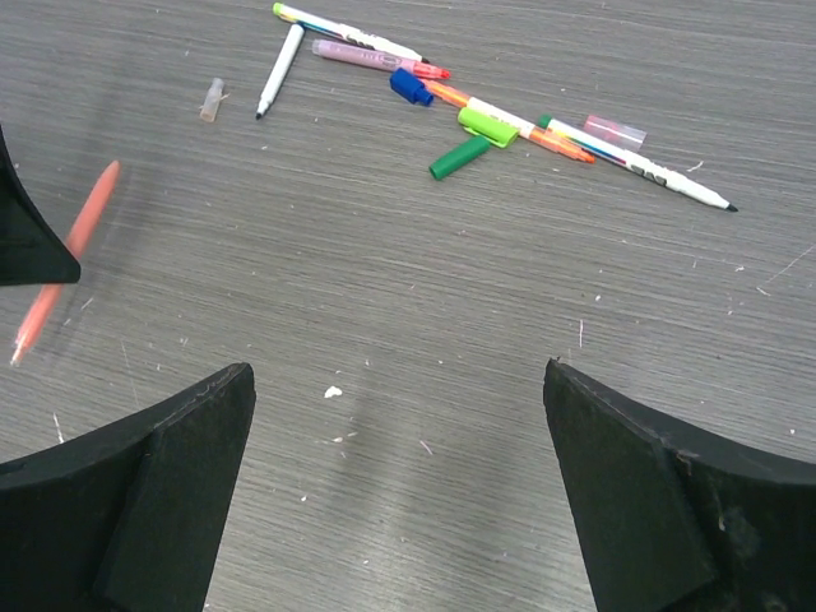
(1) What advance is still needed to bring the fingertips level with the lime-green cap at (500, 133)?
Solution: around 22.1 cm
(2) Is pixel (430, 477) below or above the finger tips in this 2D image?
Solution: below
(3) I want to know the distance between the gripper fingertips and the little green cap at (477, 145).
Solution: around 22.8 cm
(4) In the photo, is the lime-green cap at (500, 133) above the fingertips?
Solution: yes
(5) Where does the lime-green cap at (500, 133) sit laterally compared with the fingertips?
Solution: right: 6.8 cm
